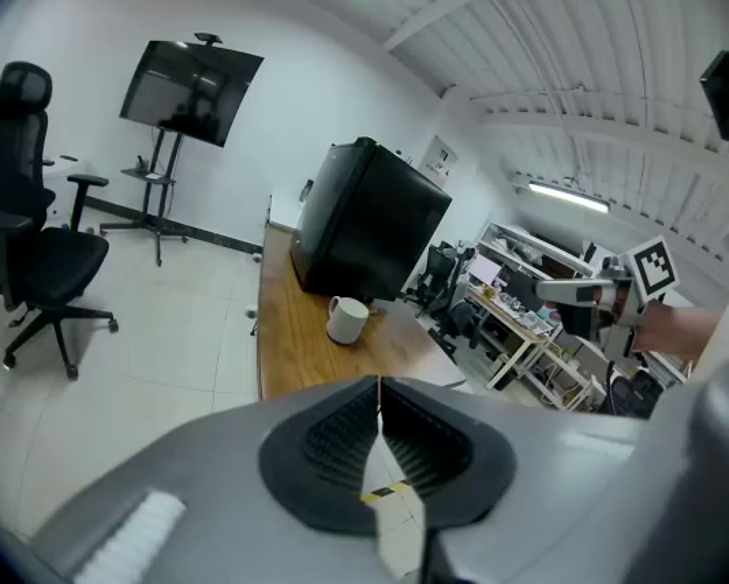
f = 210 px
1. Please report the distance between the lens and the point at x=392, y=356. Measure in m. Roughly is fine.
0.56
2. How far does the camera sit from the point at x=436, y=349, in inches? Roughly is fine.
27
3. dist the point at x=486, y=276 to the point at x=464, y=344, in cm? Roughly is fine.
110
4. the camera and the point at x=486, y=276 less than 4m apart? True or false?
True
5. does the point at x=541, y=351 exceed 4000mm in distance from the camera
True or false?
False
